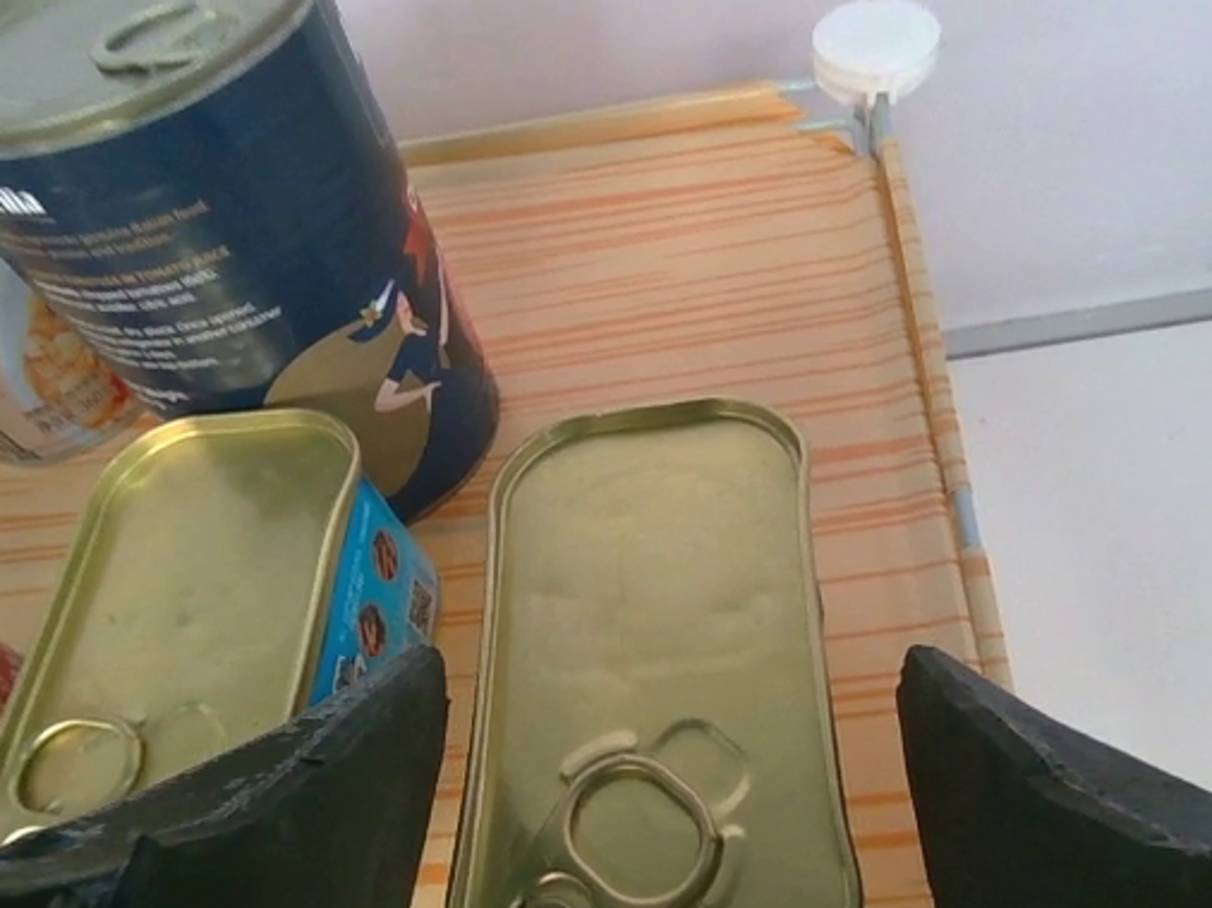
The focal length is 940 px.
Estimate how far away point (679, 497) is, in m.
0.160
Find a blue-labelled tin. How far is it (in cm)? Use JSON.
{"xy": [178, 159], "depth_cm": 14.7}
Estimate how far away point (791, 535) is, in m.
0.153
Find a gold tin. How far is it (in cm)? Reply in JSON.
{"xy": [657, 885], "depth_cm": 12.7}
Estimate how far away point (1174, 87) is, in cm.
47.8
